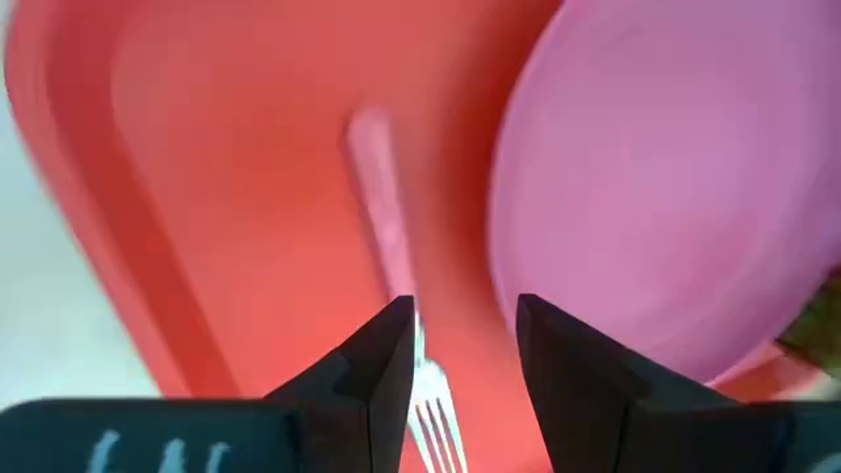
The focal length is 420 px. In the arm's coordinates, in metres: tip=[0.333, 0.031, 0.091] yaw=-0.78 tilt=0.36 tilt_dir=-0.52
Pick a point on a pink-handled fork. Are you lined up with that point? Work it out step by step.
Pink-handled fork: at (381, 222)
Spot straight below the gripper: (372, 223)
Error right in the picture ~ 0.004 m
Error up in the picture ~ 0.001 m
Picture right, in the arm's axes = (cos(yaw), sin(yaw)) = (cos(-0.78), sin(-0.78)) = (0.711, -0.703)
Picture up, in the arm's axes = (-sin(yaw), cos(yaw)) = (0.703, 0.711)
Move = error right * picture right + error up * picture up = 0.004 * (0.711, -0.703) + 0.001 * (0.703, 0.711) = (0.004, -0.002) m
Goal = tip + move = (0.333, 0.031) + (0.004, -0.002) = (0.337, 0.029) m
Length of the move = sqrt(0.004**2 + (-0.002)**2) = 0.004 m
Lined up (within 0.02 m)? 0.004 < 0.02, so yes
